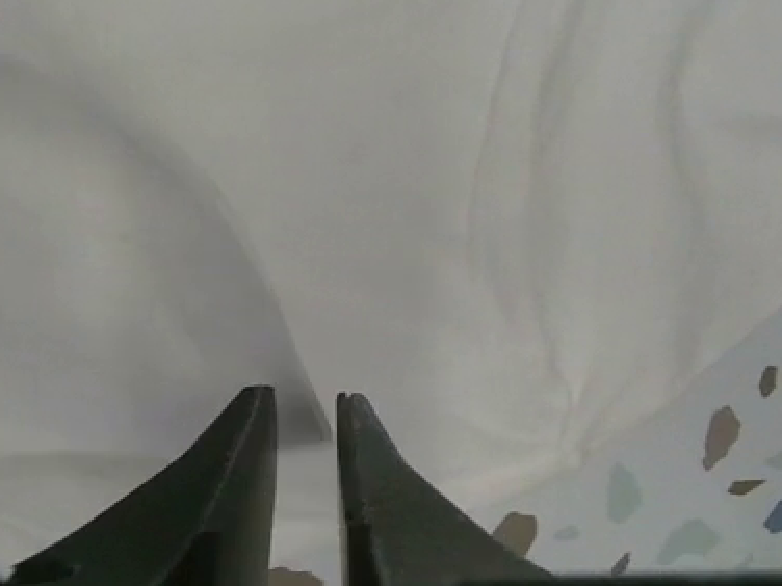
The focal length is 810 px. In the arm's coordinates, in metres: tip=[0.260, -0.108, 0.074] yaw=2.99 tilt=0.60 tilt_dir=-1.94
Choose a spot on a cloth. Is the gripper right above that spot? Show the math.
Cloth: at (117, 94)
Going straight down, the gripper lands at: (277, 303)
Error right in the picture ≈ -0.036 m
Error up in the picture ≈ 0.053 m
Picture right, in the arm's axes = (cos(yaw), sin(yaw)) = (cos(2.99), sin(2.99)) = (-0.989, 0.151)
Picture up, in the arm's axes = (-sin(yaw), cos(yaw)) = (-0.151, -0.989)
Move = error right · picture right + error up · picture up = -0.036 · (-0.989, 0.151) + 0.053 · (-0.151, -0.989) = (0.028, -0.058) m
New position = tip + move = (0.260, -0.108) + (0.028, -0.058) = (0.288, -0.166) m
Distance to move = √(0.028² + (-0.058)²) = 0.064 m
Lined up (within 0.02 m)? 0.064 ≥ 0.02, so no
